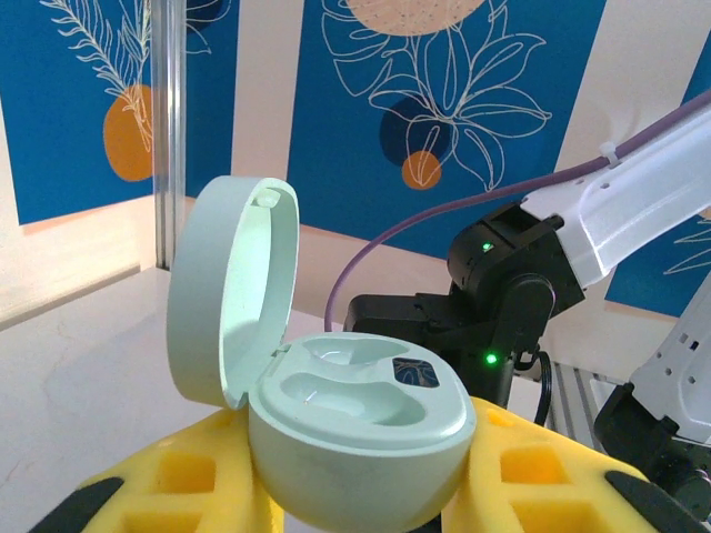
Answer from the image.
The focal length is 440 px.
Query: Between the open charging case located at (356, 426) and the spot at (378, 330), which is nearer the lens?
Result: open charging case located at (356, 426)
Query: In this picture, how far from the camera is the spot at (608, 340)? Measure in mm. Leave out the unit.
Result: 676
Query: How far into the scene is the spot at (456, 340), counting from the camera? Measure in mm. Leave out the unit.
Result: 283
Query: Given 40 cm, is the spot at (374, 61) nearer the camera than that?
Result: Nope
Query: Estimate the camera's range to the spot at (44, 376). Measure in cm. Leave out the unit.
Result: 50.5
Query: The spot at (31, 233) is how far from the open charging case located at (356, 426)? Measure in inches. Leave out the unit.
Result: 27.8
